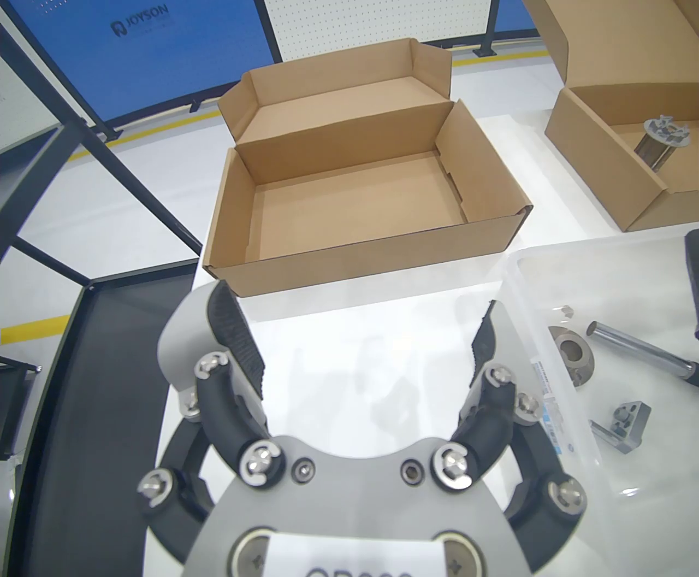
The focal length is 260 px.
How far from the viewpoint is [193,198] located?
1.066 meters

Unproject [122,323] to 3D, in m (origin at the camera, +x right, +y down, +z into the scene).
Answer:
(-0.421, 0.066, 0.497)

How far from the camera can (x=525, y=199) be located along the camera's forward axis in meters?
0.238

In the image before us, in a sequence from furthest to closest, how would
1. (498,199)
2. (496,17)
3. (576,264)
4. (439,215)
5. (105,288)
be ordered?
(496,17)
(105,288)
(439,215)
(498,199)
(576,264)

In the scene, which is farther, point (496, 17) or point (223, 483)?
point (496, 17)

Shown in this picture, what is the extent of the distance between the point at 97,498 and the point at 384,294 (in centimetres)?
46.3

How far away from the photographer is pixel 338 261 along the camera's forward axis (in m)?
0.275

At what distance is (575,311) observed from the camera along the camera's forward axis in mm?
255

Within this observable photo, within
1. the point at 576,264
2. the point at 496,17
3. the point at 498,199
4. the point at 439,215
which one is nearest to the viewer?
the point at 576,264

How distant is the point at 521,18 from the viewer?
146.5 centimetres

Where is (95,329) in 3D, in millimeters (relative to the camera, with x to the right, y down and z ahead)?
(-489, 80, 506)

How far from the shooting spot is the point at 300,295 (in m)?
0.308

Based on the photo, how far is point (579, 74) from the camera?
31.9cm

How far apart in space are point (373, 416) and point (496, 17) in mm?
2411

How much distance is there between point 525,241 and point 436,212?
110 mm

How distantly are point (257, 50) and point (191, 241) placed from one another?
1.898 meters

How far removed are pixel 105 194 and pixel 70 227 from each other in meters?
0.219

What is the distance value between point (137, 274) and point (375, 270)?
1.749ft

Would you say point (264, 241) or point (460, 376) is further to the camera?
point (264, 241)

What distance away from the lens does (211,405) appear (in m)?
0.076

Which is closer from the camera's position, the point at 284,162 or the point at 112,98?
the point at 284,162

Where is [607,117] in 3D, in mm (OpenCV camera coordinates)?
(415, -265, 357)

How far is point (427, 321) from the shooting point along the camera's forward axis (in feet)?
0.888
